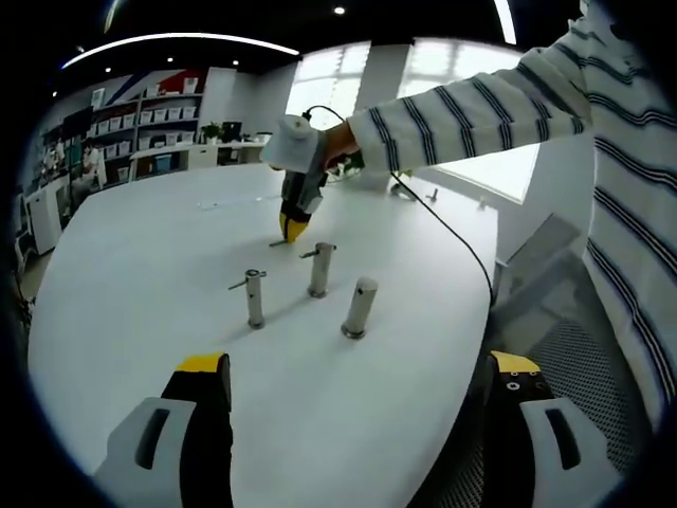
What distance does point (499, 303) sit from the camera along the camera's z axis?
1.018 feet

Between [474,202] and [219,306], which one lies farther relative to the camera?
[474,202]

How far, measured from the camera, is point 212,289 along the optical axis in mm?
231

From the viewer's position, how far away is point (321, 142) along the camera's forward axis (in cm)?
26.4

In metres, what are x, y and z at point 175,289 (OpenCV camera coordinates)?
(-0.220, 0.037, 0.210)

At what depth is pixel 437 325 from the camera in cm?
26.5

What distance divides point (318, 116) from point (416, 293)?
12.646 ft

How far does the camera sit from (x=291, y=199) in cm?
33.9

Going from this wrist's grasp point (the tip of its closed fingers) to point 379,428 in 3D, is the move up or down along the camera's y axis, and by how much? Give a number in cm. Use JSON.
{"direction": "down", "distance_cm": 7.6}

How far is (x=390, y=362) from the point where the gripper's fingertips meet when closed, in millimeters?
104

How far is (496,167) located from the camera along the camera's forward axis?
191.7 centimetres

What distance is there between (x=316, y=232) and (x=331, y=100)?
3592mm

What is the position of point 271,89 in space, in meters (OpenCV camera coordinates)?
(-1.850, -3.832, 3.710)

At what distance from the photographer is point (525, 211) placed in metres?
1.81

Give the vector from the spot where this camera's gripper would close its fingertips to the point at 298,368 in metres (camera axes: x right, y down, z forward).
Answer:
(-0.052, 0.038, 0.062)

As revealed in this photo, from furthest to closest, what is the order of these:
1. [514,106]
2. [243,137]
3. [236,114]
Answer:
1. [236,114]
2. [243,137]
3. [514,106]

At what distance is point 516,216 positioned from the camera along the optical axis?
1.89 metres

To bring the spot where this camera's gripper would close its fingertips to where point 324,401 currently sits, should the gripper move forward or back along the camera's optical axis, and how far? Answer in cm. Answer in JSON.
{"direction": "forward", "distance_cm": 4.0}

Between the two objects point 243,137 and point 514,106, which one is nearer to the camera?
point 514,106

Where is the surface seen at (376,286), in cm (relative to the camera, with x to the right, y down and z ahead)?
(2.0, 2.4, 20.0)

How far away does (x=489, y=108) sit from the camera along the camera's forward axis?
0.655 ft

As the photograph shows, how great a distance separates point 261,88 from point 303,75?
1569 millimetres

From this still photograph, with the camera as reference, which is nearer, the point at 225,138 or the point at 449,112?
the point at 449,112

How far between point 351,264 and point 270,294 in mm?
144

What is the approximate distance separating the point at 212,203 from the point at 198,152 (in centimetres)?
249.3

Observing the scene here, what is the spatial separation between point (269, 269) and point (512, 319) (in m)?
0.37

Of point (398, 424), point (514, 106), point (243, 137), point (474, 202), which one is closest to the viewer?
point (398, 424)
